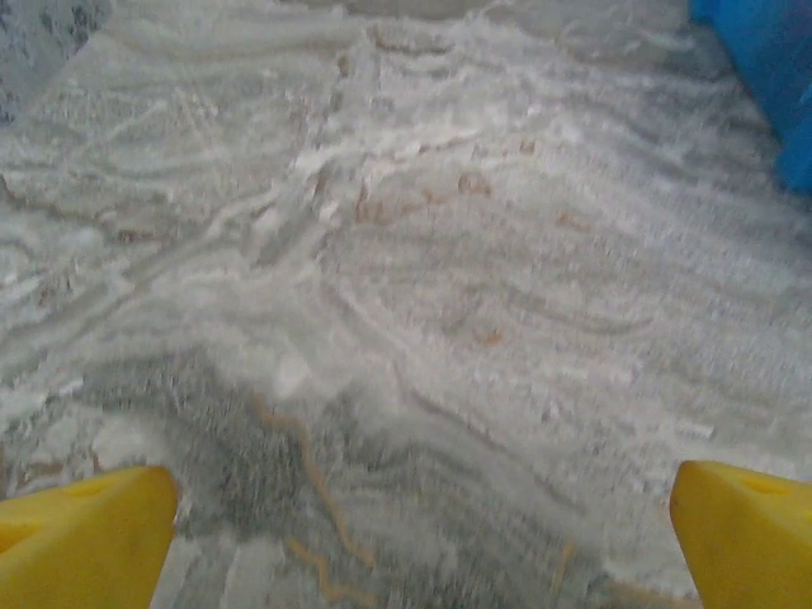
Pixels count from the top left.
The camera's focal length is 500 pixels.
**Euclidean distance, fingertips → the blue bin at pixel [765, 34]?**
25.9 cm

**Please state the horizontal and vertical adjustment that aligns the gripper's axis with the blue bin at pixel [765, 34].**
right by 15.6 cm, up by 8.6 cm

